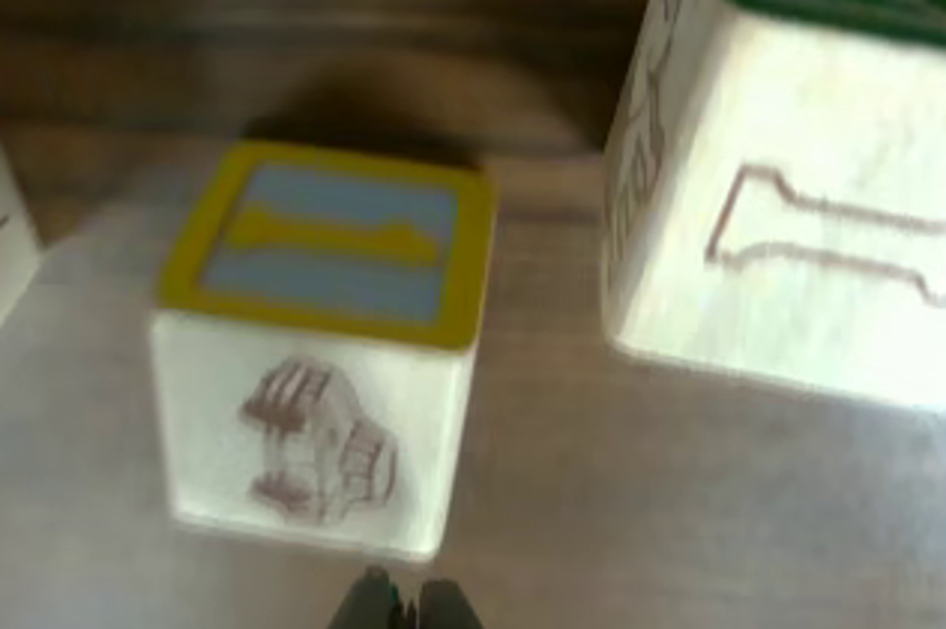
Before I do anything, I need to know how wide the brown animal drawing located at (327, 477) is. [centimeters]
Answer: 1.2 centimeters.
